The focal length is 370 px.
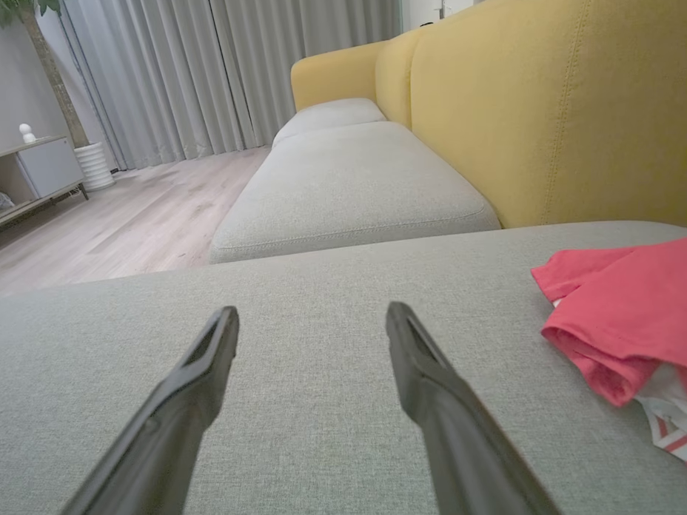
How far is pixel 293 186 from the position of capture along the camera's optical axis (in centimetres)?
83.8

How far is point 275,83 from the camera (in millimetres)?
3527

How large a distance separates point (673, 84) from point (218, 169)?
2.957 metres

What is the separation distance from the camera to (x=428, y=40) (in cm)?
129.4

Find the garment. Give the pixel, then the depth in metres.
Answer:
[677,325], 0.222 metres

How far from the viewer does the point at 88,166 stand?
9.559 ft

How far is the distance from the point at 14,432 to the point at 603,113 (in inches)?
30.10

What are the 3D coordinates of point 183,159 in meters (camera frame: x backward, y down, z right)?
(-3.756, -1.028, -1.668)

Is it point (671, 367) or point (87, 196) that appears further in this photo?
point (87, 196)

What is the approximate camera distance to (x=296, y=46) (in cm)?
340.5

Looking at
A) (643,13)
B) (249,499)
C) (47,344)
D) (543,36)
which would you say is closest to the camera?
(249,499)

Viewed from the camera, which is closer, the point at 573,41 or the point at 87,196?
the point at 573,41

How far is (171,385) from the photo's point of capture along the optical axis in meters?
0.074

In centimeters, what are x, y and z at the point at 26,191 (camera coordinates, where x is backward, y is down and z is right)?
(-224.9, -45.5, -212.0)

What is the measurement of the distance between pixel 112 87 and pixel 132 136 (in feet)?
1.519

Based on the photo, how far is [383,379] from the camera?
0.272 meters

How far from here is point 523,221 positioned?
0.664 meters

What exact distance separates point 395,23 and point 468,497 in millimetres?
3966
